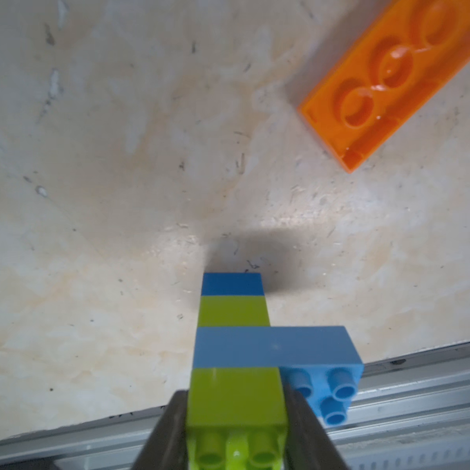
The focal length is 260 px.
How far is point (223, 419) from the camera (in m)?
0.07
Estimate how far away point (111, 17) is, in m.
0.09
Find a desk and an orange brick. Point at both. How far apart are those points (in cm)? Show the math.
Desk: at (7, 204), depth ≈ 11.6 cm
Orange brick: at (405, 81), depth ≈ 8.9 cm
Gap across the image ≈ 16.1 cm
Depth gap = 11.6 - 8.9 = 2.7 cm
Distance = sqrt(gap across the image^2 + depth gap^2) = sqrt(16.1^2 + 2.7^2) = 16.3 cm
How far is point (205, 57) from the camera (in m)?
0.09
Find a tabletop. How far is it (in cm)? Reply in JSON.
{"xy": [28, 182], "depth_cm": 11.2}
